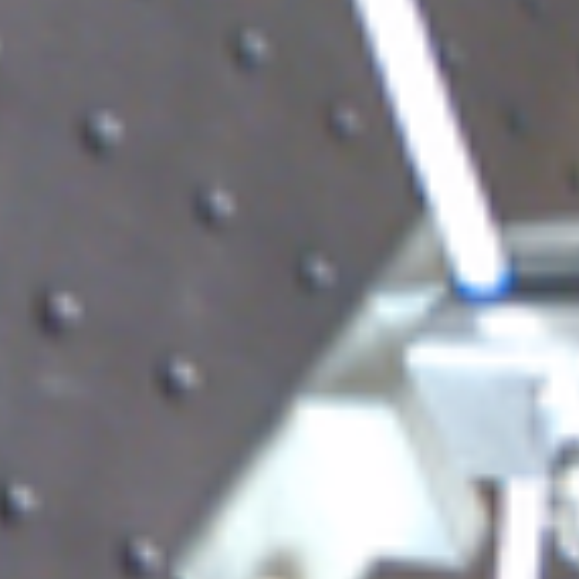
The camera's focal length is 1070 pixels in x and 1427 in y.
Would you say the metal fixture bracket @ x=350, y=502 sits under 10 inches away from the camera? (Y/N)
Y
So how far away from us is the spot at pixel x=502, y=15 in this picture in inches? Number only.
9.8
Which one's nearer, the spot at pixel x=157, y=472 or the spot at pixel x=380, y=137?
spot at pixel x=157, y=472
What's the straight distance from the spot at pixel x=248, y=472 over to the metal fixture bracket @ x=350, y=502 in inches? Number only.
0.9
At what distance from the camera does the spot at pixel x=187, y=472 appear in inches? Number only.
7.4
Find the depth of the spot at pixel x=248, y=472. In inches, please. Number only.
7.7
